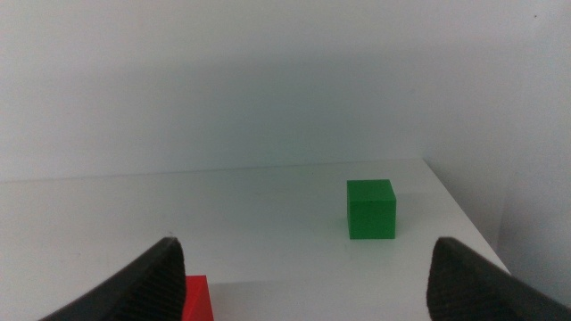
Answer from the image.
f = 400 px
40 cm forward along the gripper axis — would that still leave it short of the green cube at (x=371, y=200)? No.
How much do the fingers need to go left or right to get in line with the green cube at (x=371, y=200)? Approximately 8.5 cm right.
